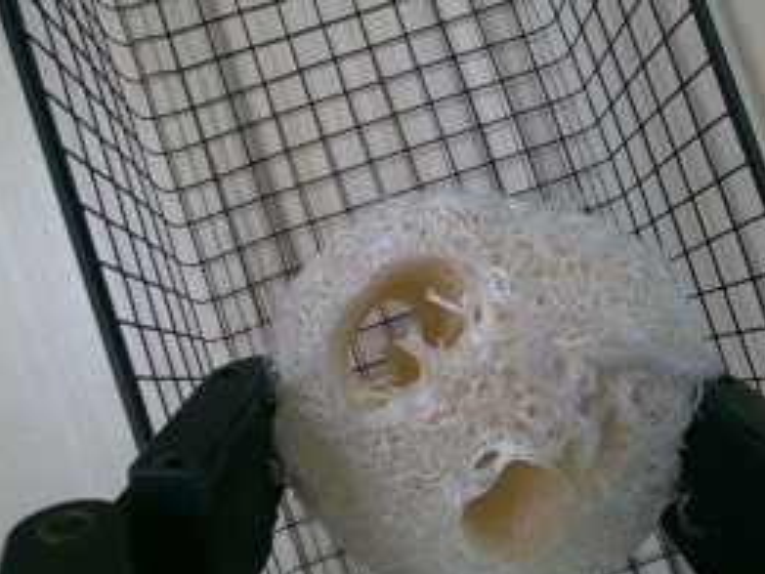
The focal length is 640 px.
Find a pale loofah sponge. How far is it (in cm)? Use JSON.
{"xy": [485, 464], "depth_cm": 8.0}
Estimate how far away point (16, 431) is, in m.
0.21
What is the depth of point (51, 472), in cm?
20.8
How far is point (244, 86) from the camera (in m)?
0.21
